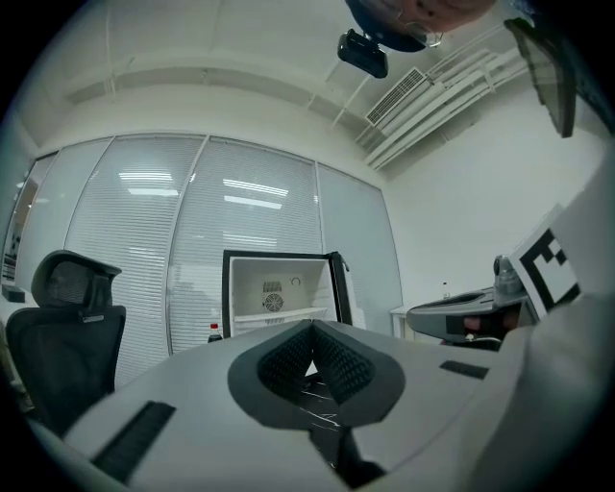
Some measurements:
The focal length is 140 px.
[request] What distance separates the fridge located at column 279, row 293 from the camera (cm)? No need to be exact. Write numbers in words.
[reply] sixty-nine centimetres
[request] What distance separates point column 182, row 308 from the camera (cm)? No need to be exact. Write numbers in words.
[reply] sixty-eight centimetres
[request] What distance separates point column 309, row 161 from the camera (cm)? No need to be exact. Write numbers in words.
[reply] one hundred forty-five centimetres
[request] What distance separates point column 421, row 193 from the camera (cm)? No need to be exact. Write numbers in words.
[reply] one hundred fifty-nine centimetres
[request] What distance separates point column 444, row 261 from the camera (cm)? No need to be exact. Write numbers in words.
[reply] one hundred twenty-nine centimetres
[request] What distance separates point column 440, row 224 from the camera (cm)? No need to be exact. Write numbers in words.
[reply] one hundred thirty-six centimetres
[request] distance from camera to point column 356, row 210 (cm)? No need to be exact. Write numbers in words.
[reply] one hundred fifty-eight centimetres
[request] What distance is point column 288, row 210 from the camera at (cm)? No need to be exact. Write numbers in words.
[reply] one hundred nineteen centimetres
